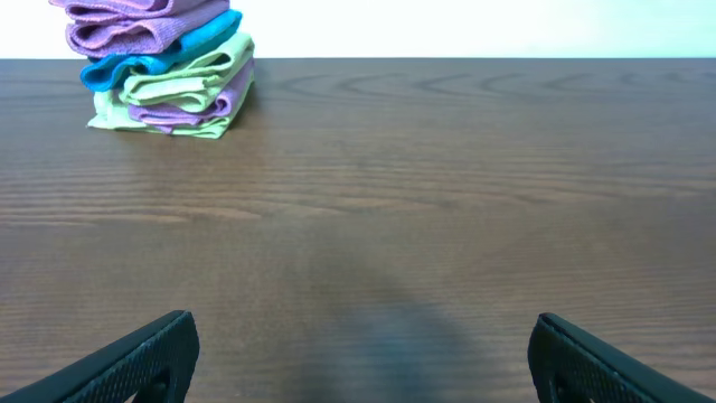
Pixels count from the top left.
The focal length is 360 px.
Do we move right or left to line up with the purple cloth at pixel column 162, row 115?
Left for the purple cloth at pixel column 162, row 115.
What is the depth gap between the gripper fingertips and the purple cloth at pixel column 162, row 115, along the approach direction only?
31cm forward.
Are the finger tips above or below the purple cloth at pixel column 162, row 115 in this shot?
In the shot, the finger tips are below the purple cloth at pixel column 162, row 115.
